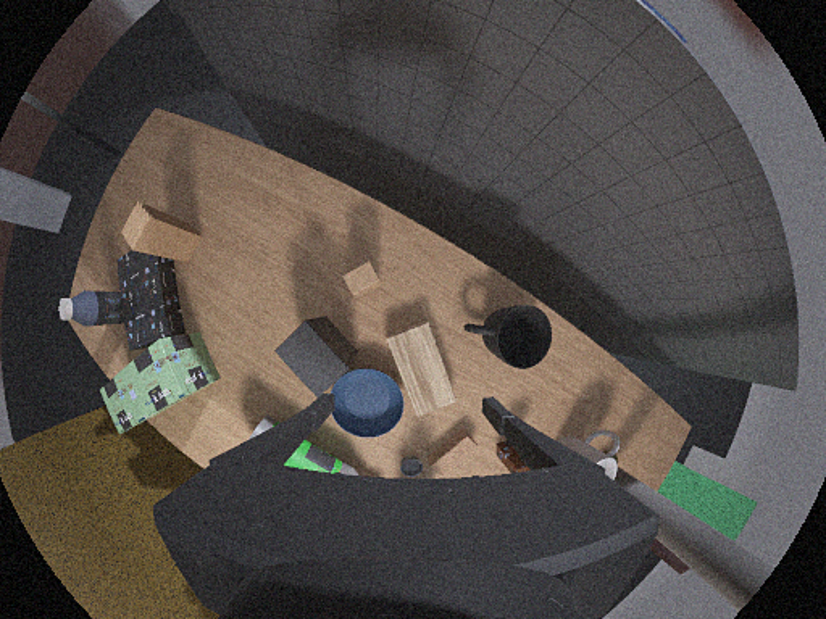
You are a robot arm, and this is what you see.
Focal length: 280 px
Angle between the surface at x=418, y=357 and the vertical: 90 degrees
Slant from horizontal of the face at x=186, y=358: 90 degrees
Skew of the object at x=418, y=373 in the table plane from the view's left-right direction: 70 degrees
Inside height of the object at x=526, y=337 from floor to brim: 6.0cm
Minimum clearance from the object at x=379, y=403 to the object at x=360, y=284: 8.5cm
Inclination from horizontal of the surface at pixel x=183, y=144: 0 degrees
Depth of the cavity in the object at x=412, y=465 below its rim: 1.0cm
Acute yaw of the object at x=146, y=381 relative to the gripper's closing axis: 28 degrees
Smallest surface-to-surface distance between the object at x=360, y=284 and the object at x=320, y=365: 4.7cm
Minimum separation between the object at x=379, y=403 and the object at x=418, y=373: 0.7cm
